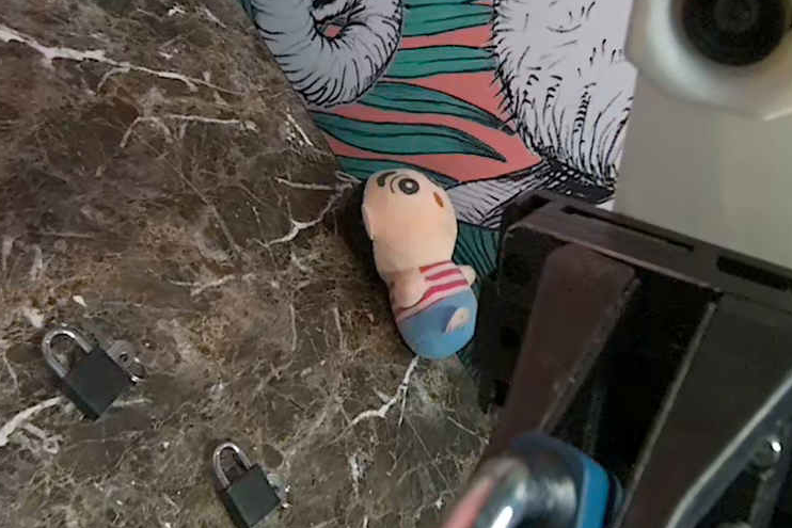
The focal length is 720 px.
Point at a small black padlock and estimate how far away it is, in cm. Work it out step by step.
Location: (99, 371)
Endpoints: (54, 328), (121, 395)
Size in pixels = √((121 − 54)² + (395 − 328)²) = 95 px
Real size ≈ 5.3 cm
Distance from the camera = focal length × real size ÷ size in pixels = 720 × 5.3 ÷ 95 = 40.2 cm
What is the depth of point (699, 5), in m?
0.126
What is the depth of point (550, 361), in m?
0.140
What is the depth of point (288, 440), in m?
0.507
